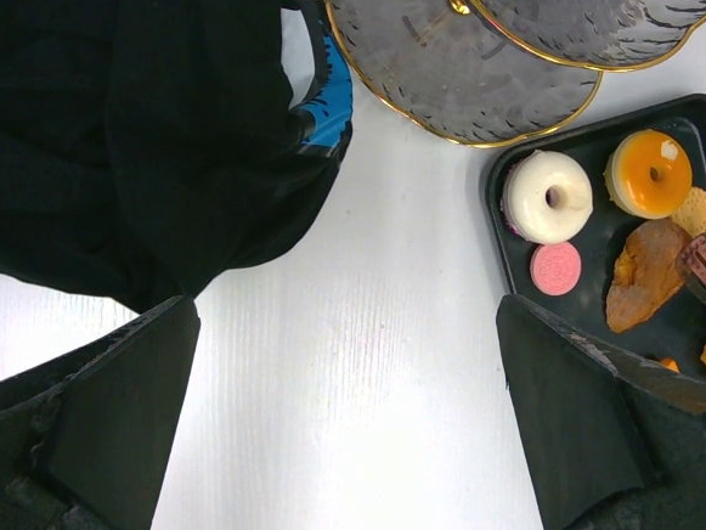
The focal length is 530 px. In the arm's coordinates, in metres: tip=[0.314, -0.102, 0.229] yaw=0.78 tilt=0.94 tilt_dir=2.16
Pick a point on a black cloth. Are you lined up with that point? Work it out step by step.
Black cloth: pixel (82, 164)
Going straight down, the gripper lands at: (272, 277)
Error right in the picture ≈ -0.109 m
Error up in the picture ≈ 0.065 m
Picture right, in the arm's axes = (cos(yaw), sin(yaw)) = (cos(0.78), sin(0.78)) = (0.711, 0.703)
Picture up, in the arm's axes = (-sin(yaw), cos(yaw)) = (-0.703, 0.711)
Move = error right * picture right + error up * picture up = -0.109 * (0.711, 0.703) + 0.065 * (-0.703, 0.711) = (-0.123, -0.030) m
Target = tip + move = (0.314, -0.102) + (-0.123, -0.030) = (0.191, -0.132) m
Length of the move = sqrt((-0.123)^2 + (-0.030)^2) = 0.127 m
Lined up (within 0.02 m)? 0.127 >= 0.02, so no
